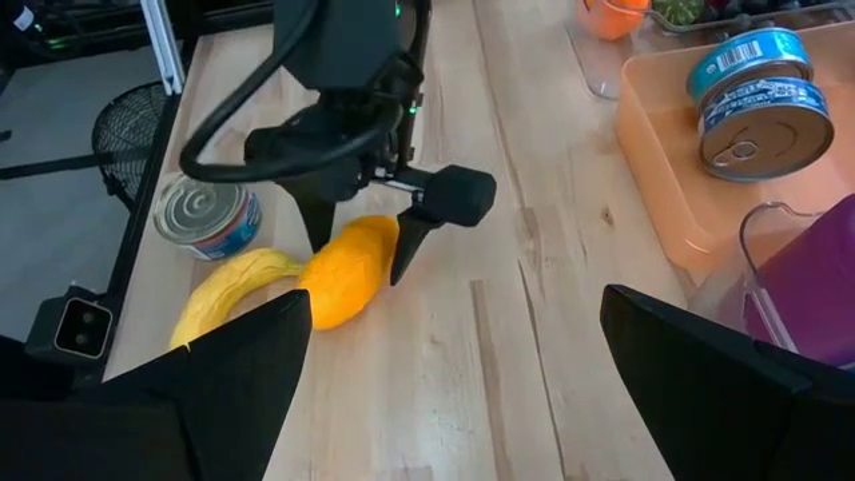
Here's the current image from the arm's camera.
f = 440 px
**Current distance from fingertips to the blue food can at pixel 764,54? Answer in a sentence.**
The fingertips are 38.0 cm from the blue food can at pixel 764,54.

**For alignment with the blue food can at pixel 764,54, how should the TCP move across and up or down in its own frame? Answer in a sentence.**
To line the gripper up with the blue food can at pixel 764,54 in its own frame, it should move 25.6 cm right and 7.1 cm up.

